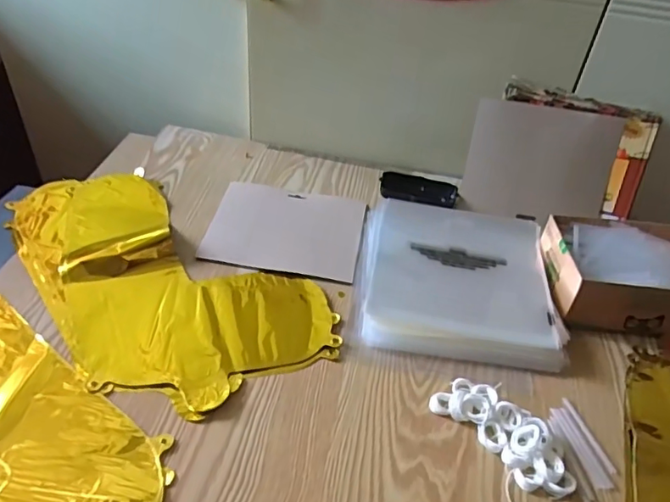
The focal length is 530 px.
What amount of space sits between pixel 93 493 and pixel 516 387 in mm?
399

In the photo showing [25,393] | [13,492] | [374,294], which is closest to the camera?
[13,492]

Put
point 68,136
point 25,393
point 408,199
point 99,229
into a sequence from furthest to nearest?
1. point 68,136
2. point 408,199
3. point 99,229
4. point 25,393

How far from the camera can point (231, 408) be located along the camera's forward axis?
49.2 centimetres

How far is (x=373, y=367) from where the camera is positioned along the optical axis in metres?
0.543

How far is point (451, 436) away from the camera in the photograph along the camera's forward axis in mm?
488

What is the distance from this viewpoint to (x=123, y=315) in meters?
0.573

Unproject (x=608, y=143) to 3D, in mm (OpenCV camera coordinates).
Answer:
(373, -146, 720)

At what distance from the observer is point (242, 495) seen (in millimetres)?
432

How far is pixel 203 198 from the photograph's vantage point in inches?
29.61

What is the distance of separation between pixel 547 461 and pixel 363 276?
27.1 centimetres

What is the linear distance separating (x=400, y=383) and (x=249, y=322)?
172 millimetres

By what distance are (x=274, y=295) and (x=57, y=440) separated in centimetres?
25.4

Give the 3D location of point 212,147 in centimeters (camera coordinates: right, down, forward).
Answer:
(-19.8, -16.7, 85.5)

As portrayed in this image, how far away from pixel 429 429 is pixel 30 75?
102.2 centimetres

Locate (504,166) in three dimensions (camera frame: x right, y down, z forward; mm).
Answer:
(235, -117, 736)

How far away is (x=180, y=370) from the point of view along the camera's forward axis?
51.5cm

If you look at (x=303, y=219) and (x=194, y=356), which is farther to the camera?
(x=303, y=219)

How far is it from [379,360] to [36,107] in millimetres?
929

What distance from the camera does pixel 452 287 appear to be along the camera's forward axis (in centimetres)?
61.2

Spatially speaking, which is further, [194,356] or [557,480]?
[194,356]

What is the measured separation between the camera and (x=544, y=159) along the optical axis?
2.377 feet

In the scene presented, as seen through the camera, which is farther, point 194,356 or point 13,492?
point 194,356
